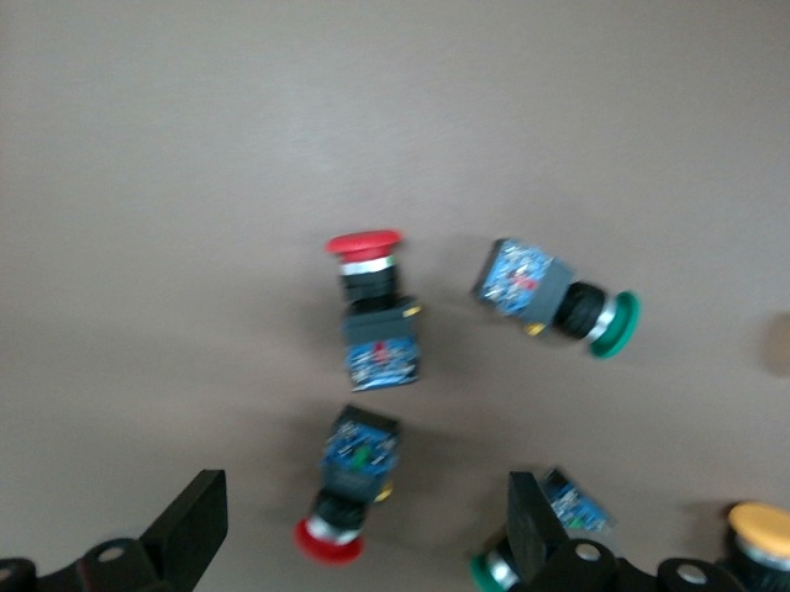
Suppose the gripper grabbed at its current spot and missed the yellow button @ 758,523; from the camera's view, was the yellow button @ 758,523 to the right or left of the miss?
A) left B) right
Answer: B
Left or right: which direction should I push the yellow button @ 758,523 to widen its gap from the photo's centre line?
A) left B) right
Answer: B
